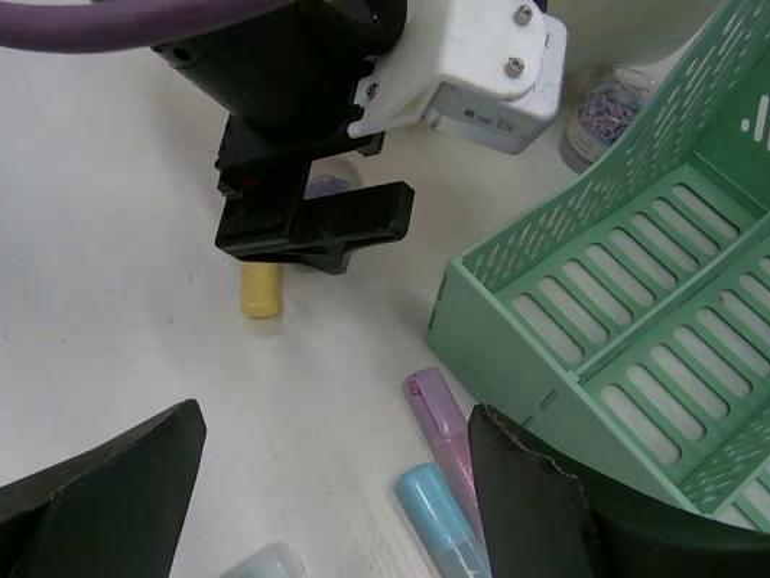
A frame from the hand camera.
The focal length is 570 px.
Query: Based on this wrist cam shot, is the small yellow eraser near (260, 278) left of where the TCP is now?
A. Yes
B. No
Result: A.
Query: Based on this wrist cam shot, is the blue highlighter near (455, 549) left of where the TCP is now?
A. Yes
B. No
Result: B.
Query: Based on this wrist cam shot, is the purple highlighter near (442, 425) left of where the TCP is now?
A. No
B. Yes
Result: A.
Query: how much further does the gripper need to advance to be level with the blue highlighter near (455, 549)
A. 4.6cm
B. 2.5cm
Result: B.
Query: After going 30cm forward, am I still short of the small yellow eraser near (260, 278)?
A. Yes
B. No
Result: B.
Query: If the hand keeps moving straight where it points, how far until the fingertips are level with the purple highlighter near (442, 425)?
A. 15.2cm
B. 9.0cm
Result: B.
